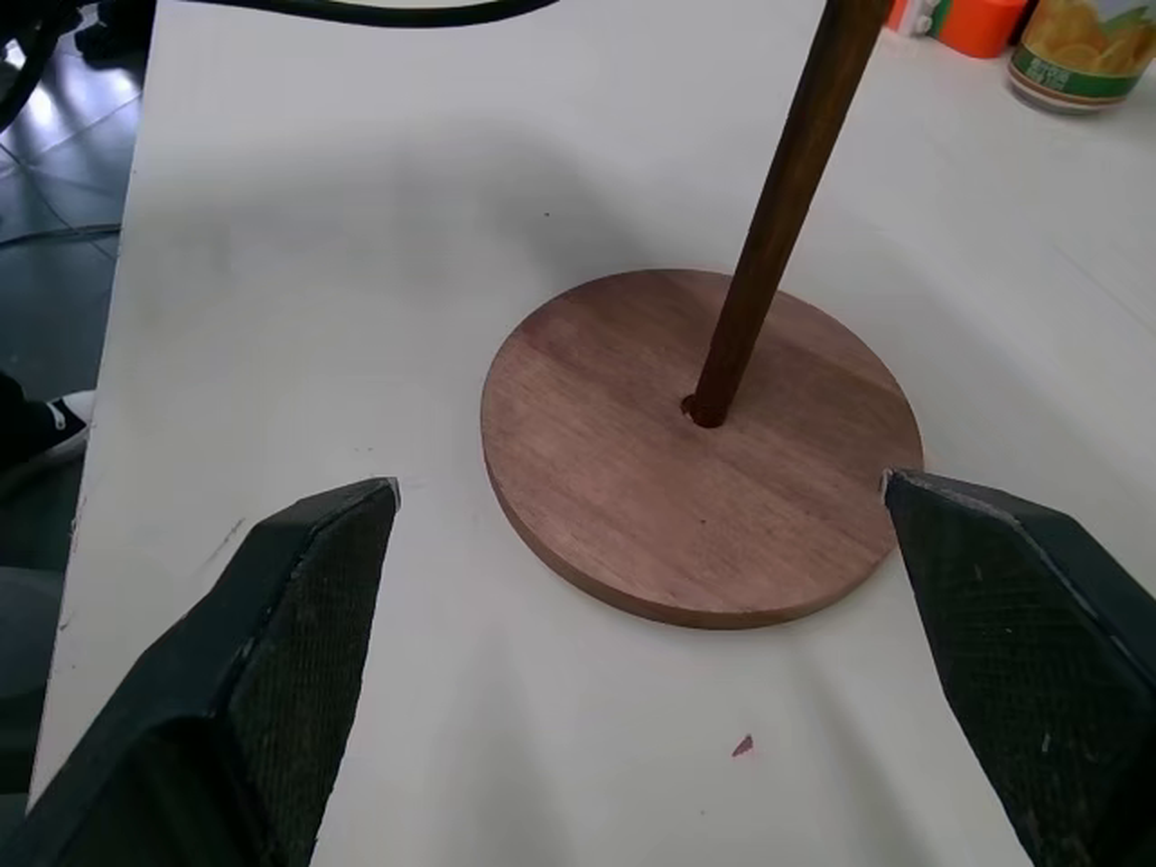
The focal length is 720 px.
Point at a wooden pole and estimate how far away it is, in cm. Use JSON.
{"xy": [849, 26], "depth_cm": 13.1}
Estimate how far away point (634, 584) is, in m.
0.186
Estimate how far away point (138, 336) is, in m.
0.248
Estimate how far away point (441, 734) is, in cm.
16.8
